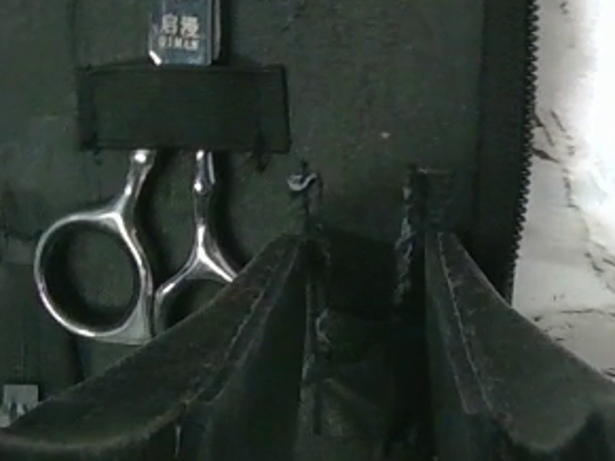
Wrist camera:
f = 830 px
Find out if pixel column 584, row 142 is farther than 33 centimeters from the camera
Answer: no
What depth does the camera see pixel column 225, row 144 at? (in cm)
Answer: Estimated at 15.5 centimeters.
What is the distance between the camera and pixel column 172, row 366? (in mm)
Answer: Maybe 91 millimeters.
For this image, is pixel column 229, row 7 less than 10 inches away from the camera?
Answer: yes
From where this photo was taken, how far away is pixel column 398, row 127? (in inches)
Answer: Close to 5.7 inches.
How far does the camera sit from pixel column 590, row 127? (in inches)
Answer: Its depth is about 5.5 inches.
